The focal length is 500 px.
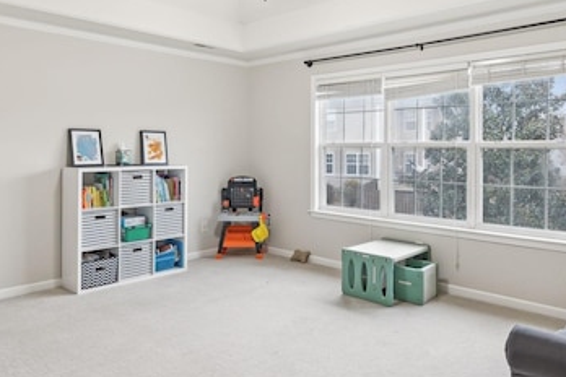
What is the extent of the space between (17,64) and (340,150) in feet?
10.4

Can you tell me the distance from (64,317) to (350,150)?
3081 mm

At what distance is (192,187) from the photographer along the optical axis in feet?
19.0

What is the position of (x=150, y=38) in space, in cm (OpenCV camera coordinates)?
(-133, -153, 504)

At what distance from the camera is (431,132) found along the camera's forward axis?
4.61 meters

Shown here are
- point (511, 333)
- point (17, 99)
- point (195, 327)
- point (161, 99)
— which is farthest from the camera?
point (161, 99)

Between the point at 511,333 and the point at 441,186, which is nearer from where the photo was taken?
the point at 511,333

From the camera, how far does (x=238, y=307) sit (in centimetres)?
412

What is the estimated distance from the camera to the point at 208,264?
5.58m

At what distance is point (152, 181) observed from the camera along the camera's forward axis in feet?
16.7

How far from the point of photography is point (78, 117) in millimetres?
4838

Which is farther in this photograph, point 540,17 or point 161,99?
point 161,99

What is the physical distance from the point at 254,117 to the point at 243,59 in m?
0.73

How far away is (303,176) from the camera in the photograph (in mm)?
5703

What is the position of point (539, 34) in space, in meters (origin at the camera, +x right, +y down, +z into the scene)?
(2.03, -1.22, 3.79)

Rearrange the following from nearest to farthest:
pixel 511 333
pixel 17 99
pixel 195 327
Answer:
pixel 511 333 → pixel 195 327 → pixel 17 99

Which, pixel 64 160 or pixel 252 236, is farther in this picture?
pixel 252 236

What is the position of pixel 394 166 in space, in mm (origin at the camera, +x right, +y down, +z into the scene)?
(1122, -226, 4949)

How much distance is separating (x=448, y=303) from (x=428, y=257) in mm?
510

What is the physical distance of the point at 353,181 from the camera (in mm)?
5343

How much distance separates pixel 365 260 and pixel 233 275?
1.48 meters

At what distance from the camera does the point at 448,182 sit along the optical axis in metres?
4.53

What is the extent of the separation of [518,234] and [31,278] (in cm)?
424
